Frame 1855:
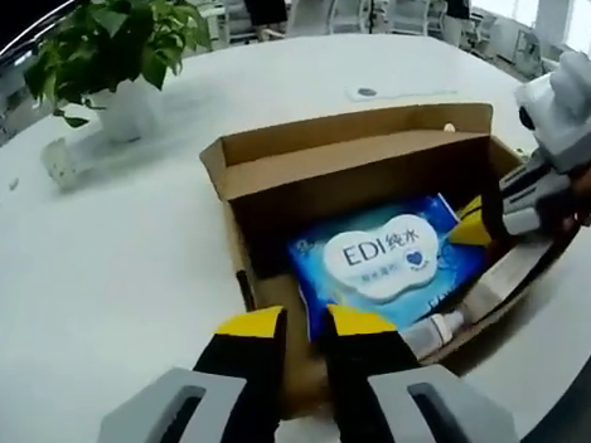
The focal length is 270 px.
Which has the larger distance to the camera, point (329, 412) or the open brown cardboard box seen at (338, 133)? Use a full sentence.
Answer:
Of point (329, 412) and the open brown cardboard box seen at (338, 133), the one with the larger depth is the open brown cardboard box seen at (338, 133).
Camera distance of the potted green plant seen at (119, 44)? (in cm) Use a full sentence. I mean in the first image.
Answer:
From where the picture was taken, the potted green plant seen at (119, 44) is about 26.4 cm away.
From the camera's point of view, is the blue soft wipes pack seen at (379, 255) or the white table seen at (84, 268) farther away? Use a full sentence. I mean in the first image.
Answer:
As for the white table seen at (84, 268) and the blue soft wipes pack seen at (379, 255), the farther away is the white table.
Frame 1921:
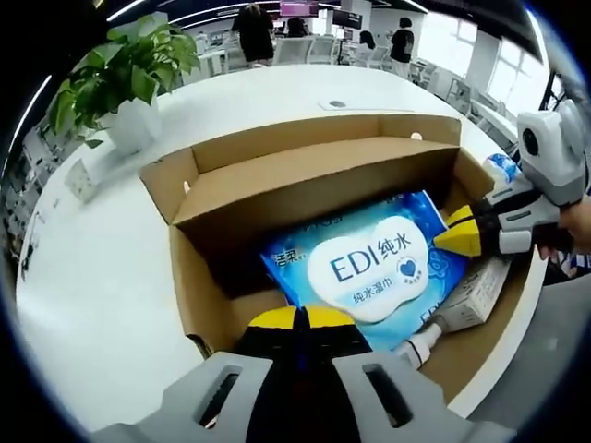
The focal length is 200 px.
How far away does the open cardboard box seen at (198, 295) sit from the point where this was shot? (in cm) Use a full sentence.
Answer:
From the lens, the open cardboard box seen at (198, 295) is about 9.0 cm away.
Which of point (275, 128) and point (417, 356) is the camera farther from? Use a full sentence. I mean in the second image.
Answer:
Measured from the camera, the farther of point (275, 128) and point (417, 356) is point (275, 128).
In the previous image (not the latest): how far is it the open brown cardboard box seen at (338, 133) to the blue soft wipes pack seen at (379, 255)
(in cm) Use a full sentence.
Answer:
From the open brown cardboard box seen at (338, 133) to the blue soft wipes pack seen at (379, 255) it is 19.3 cm.
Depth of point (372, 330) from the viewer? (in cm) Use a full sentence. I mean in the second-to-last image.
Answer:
From the lens, point (372, 330) is about 9.3 cm away.
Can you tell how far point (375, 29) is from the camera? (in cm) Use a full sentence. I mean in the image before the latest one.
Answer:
The estimated depth of point (375, 29) from the camera is 294.2 cm.
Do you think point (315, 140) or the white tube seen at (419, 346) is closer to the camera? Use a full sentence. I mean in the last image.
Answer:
Comparing how far point (315, 140) and the white tube seen at (419, 346) are from the camera, the nearer is the white tube seen at (419, 346).
